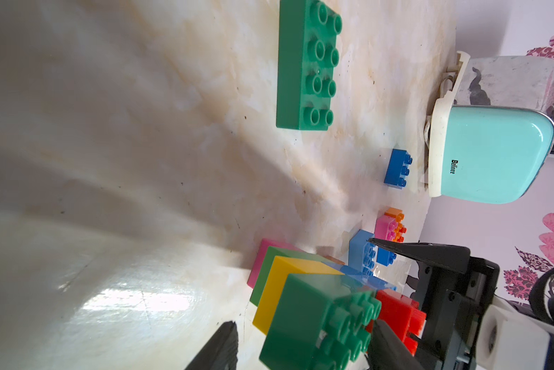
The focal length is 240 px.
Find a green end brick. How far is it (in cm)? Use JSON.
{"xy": [311, 25], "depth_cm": 12.3}
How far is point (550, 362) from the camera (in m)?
0.12
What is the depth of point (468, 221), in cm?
73.6
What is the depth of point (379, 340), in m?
0.08
